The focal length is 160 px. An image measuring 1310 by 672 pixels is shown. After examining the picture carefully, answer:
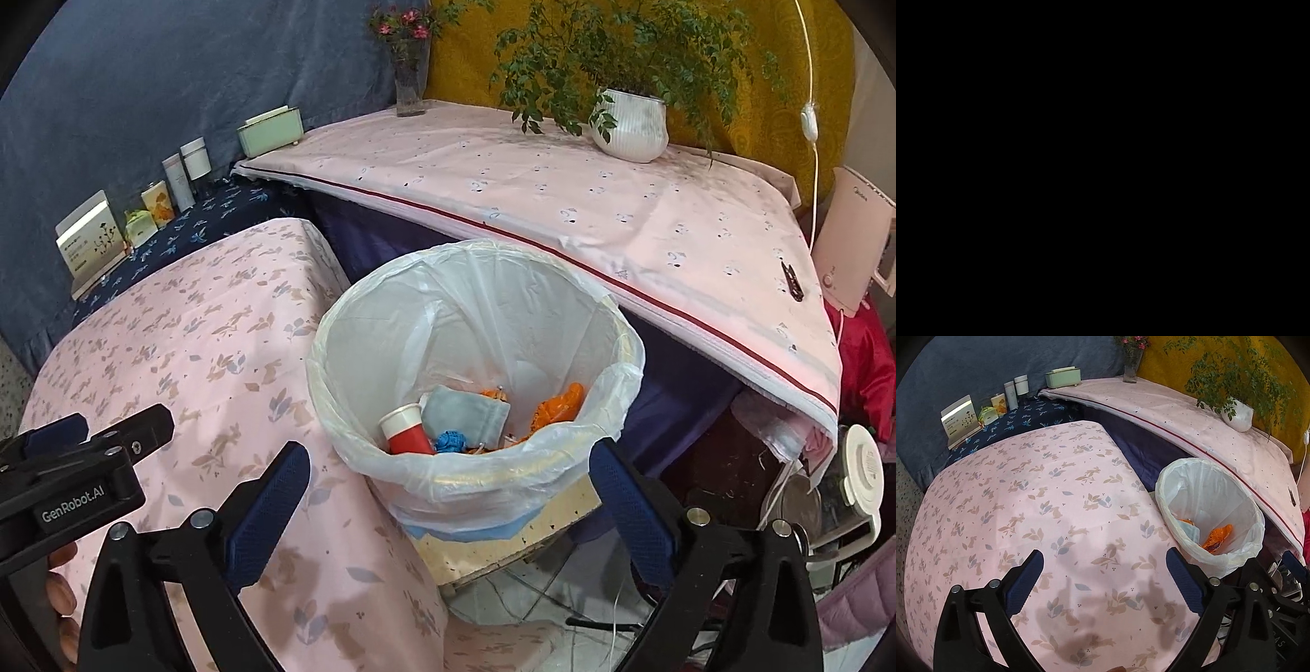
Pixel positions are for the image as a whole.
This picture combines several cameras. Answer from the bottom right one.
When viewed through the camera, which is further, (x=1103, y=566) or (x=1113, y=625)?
(x=1103, y=566)

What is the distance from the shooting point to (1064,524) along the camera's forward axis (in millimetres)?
231

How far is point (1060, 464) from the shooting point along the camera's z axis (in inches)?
12.53

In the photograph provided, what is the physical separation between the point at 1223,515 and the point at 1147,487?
0.457 m

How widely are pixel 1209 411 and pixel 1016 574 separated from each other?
0.902m

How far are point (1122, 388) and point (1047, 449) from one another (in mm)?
658

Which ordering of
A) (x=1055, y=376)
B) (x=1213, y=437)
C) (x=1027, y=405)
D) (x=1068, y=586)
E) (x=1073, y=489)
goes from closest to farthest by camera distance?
(x=1068, y=586), (x=1073, y=489), (x=1213, y=437), (x=1055, y=376), (x=1027, y=405)

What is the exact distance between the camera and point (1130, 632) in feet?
0.455

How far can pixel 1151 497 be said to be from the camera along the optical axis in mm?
264

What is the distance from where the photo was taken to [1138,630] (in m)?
0.140

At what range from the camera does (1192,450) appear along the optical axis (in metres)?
0.342

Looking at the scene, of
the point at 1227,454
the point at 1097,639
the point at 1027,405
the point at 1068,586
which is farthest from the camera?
the point at 1027,405

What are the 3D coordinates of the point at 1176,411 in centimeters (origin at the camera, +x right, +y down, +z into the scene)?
(27.2, -34.5, 47.5)

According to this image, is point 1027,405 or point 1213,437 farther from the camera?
point 1027,405

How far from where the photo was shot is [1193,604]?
6.3 centimetres

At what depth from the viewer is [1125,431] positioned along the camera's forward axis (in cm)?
66.7

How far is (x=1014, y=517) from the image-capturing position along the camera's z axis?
23.5 centimetres

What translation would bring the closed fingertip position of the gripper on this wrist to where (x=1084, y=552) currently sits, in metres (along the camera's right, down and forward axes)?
(-0.026, 0.030, 0.074)

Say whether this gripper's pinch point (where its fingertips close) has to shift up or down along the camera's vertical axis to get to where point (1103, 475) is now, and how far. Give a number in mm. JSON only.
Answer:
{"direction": "up", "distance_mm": 86}

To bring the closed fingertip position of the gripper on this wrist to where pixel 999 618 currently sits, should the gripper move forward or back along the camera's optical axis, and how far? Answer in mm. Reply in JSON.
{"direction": "back", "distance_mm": 88}

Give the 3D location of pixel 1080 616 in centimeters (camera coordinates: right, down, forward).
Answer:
(-2.8, 13.2, 15.2)

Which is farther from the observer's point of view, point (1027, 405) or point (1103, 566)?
point (1027, 405)

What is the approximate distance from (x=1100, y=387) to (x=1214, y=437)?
2.087 feet

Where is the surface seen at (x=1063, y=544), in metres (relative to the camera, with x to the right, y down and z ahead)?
(-0.055, 0.057, 0.210)

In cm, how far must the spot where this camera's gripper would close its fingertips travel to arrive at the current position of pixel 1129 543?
9.0

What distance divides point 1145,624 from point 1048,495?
0.245 meters

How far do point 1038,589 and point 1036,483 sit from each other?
191 mm
